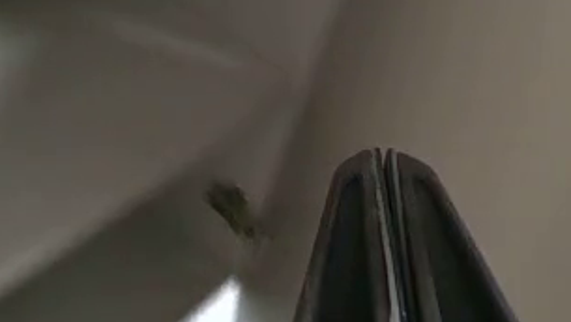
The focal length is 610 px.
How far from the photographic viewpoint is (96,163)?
0.397 metres

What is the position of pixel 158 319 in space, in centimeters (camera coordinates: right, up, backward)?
(-12.8, -16.1, -62.0)

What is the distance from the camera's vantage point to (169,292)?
644 mm

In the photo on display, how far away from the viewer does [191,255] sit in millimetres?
685

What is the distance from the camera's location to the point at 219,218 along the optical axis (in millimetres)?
672

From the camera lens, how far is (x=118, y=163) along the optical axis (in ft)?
1.325

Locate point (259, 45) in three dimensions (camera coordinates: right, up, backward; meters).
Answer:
(-0.022, 0.100, -0.547)

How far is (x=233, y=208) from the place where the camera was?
2.142 ft

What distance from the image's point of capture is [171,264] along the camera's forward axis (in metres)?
0.667

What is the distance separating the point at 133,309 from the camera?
61.6 cm

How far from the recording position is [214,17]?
21.74 inches
